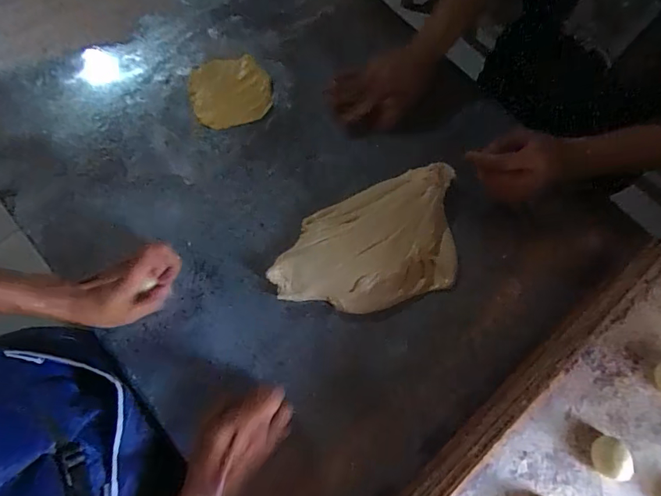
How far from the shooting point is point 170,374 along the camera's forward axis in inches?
20.82

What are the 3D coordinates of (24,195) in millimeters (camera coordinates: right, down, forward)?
(-423, -73, 610)

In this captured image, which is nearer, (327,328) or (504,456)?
(504,456)

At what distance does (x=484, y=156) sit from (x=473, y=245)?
7.25 inches

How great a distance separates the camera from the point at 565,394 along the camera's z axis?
0.407m

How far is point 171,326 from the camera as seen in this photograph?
21.36 inches

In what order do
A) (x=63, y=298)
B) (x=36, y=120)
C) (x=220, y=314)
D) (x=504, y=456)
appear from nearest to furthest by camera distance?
1. (x=504, y=456)
2. (x=63, y=298)
3. (x=220, y=314)
4. (x=36, y=120)

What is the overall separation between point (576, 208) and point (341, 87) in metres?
0.379

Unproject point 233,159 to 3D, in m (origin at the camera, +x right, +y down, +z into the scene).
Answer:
(-0.137, -0.125, 0.623)

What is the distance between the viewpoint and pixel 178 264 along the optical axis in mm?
544

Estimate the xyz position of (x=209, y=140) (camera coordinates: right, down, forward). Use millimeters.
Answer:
(-174, -154, 633)

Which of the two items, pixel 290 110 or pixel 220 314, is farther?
pixel 290 110

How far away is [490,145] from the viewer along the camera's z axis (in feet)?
1.769

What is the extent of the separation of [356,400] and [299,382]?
72 mm

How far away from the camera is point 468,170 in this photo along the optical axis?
56.6 centimetres

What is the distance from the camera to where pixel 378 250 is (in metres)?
0.539

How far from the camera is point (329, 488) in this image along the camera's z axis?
1.715ft

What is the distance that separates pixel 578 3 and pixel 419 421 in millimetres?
527

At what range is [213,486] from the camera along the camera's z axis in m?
0.429

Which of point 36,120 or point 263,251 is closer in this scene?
point 263,251

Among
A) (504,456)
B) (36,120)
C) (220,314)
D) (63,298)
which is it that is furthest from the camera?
(36,120)

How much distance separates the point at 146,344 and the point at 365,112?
1.428ft

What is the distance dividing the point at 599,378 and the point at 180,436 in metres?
0.440
